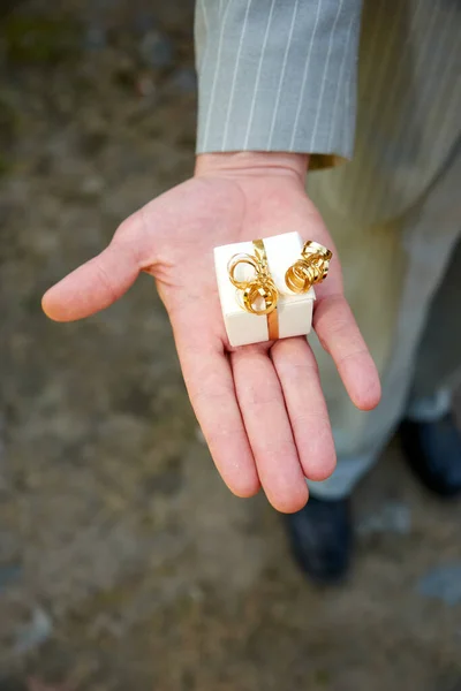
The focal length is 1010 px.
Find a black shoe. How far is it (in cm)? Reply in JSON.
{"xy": [322, 539], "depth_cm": 153.6}
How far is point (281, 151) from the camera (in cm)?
109.6
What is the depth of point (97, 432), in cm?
170.3
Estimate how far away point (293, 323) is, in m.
1.061
